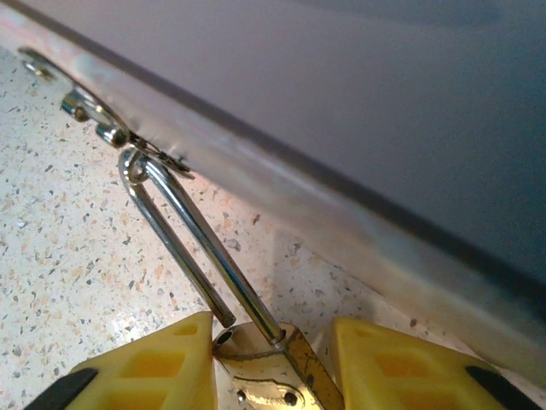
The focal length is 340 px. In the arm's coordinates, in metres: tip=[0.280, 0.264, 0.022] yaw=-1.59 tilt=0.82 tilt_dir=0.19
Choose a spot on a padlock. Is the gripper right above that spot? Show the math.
Padlock: at (265, 379)
Going straight down, the gripper lands at: (279, 332)
Error right in the picture ≈ -0.002 m
Error up in the picture ≈ -0.010 m
Picture right, in the arm's axes = (cos(yaw), sin(yaw)) = (cos(-1.59), sin(-1.59)) = (-0.019, -1.000)
Picture up, in the arm's axes = (-sin(yaw), cos(yaw)) = (1.000, -0.019)
Move = error right × picture right + error up × picture up = -0.002 × (-0.019, -1.000) + (-0.010) × (1.000, -0.019) = (-0.010, 0.002) m
Goal = tip + move = (0.280, 0.264) + (-0.010, 0.002) = (0.270, 0.266) m
Length of the move = √((-0.010)² + 0.002²) = 0.010 m
Lined up (within 0.02 m)? 0.010 < 0.02, so yes
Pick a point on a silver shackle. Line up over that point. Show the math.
Silver shackle: at (203, 231)
Going straight down, the gripper lands at: (279, 332)
Error right in the picture ≈ -0.012 m
Error up in the picture ≈ 0.023 m
Picture right, in the arm's axes = (cos(yaw), sin(yaw)) = (cos(-1.59), sin(-1.59)) = (-0.019, -1.000)
Picture up, in the arm's axes = (-sin(yaw), cos(yaw)) = (1.000, -0.019)
Move = error right × picture right + error up × picture up = -0.012 × (-0.019, -1.000) + 0.023 × (1.000, -0.019) = (0.023, 0.012) m
Goal = tip + move = (0.280, 0.264) + (0.023, 0.012) = (0.303, 0.276) m
Length of the move = √(0.023² + 0.012²) = 0.026 m
Lined up to begin with (within 0.02 m)? 0.026 ≥ 0.02, so no
